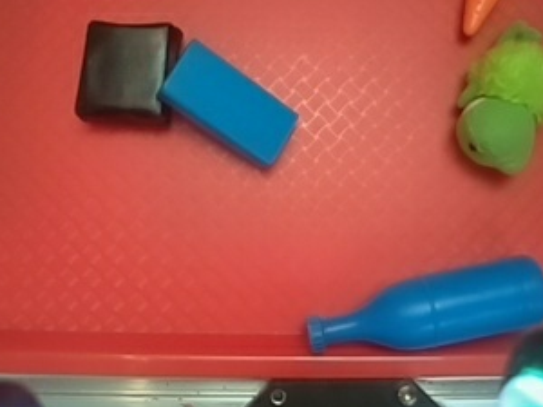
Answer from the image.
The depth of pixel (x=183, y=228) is 30.7 centimeters.
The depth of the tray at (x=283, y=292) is 30.3 centimeters.
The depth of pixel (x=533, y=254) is 30.3 centimeters.
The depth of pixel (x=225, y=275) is 30.4 centimeters.
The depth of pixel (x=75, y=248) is 30.7 centimeters.
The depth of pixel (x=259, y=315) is 30.2 centimeters.
